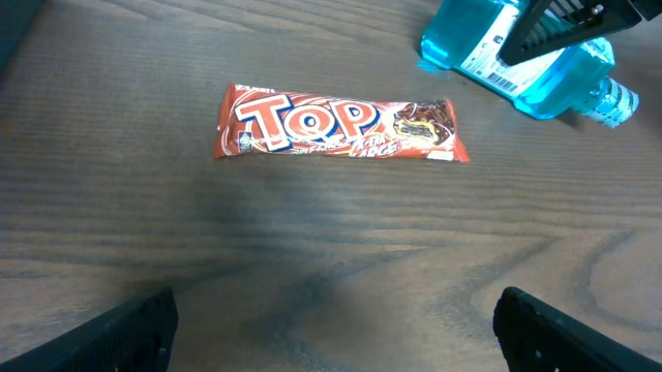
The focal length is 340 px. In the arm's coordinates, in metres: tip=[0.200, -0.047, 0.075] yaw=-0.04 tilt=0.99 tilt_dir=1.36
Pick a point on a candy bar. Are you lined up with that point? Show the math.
Candy bar: pixel (272, 122)
Where the gripper would land if lowered straight down: (285, 334)
Offset right in the picture ≈ -0.020 m
Offset up in the picture ≈ 0.118 m
Picture right, in the arm's axes = (cos(yaw), sin(yaw)) = (cos(-0.04), sin(-0.04)) = (0.999, -0.040)
Picture up, in the arm's axes = (-sin(yaw), cos(yaw)) = (0.040, 0.999)
Move = offset right * picture right + offset up * picture up = -0.020 * (0.999, -0.040) + 0.118 * (0.040, 0.999) = (-0.015, 0.119) m
New position = tip + move = (0.200, -0.047) + (-0.015, 0.119) = (0.185, 0.072) m
Distance to move = sqrt((-0.015)^2 + 0.119^2) = 0.120 m
Lined up (within 0.02 m)? 0.120 >= 0.02, so no
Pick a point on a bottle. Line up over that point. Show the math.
Bottle: pixel (560, 82)
Where the gripper would land if lowered straight down: (285, 334)
Offset right in the picture ≈ 0.203 m
Offset up in the picture ≈ 0.192 m
Picture right, in the arm's axes = (cos(yaw), sin(yaw)) = (cos(-0.04), sin(-0.04)) = (0.999, -0.040)
Picture up, in the arm's axes = (-sin(yaw), cos(yaw)) = (0.040, 0.999)
Move = offset right * picture right + offset up * picture up = 0.203 * (0.999, -0.040) + 0.192 * (0.040, 0.999) = (0.210, 0.184) m
New position = tip + move = (0.200, -0.047) + (0.210, 0.184) = (0.410, 0.137) m
Distance to move = sqrt(0.210^2 + 0.184^2) = 0.279 m
Lined up to begin with (within 0.02 m)? 0.279 >= 0.02, so no
